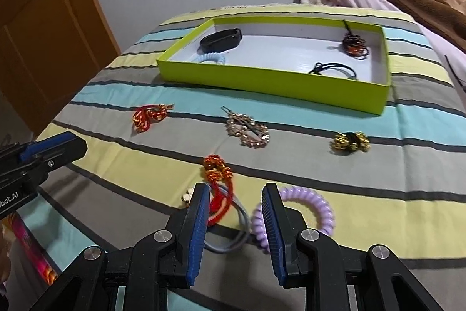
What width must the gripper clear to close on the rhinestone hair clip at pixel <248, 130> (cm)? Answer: roughly 2.5 cm
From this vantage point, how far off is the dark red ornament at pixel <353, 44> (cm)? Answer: roughly 26.7 cm
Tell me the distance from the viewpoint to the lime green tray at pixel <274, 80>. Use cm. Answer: roughly 22.8 cm
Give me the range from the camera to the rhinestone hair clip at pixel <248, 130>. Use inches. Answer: roughly 8.6 in
